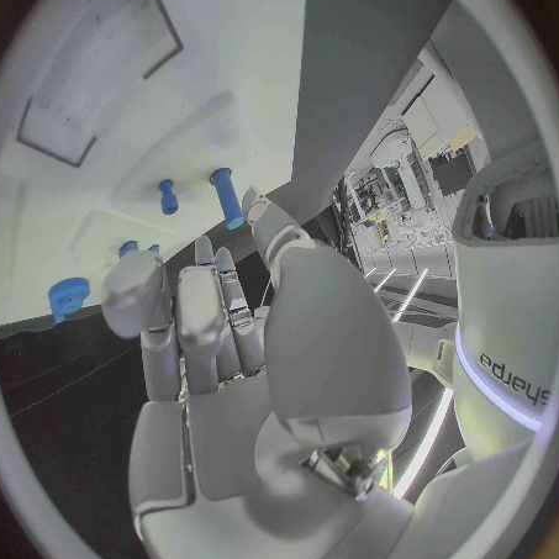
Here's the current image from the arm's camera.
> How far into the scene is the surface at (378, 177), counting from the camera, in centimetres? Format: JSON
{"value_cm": 267.1}
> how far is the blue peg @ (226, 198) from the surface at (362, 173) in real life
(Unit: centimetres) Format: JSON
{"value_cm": 335.3}
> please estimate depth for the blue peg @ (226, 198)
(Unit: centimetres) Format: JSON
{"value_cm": 13.3}
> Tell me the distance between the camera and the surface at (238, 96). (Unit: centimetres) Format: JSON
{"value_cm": 8.2}
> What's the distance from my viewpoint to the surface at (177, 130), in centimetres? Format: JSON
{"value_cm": 7.6}
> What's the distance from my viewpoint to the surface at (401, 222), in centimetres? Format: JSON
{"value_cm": 265.1}
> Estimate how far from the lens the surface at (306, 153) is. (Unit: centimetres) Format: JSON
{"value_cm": 19.6}
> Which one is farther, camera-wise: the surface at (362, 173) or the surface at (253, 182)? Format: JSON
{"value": "surface at (362, 173)"}
